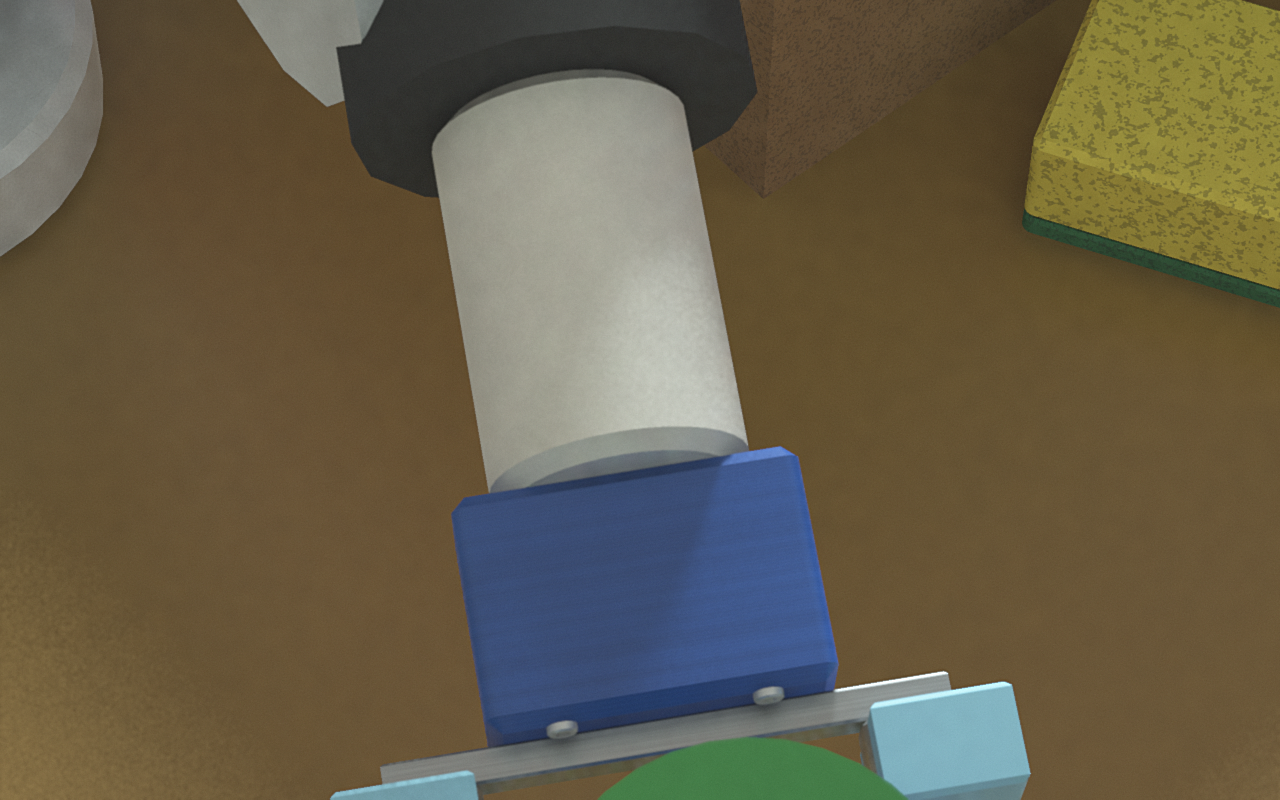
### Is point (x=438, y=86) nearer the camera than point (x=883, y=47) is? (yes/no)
yes

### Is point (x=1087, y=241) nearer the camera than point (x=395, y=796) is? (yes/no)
no

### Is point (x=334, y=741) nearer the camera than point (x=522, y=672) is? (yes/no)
no

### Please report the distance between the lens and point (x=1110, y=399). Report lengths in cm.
98.6

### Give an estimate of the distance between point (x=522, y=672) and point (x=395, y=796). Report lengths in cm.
2.9

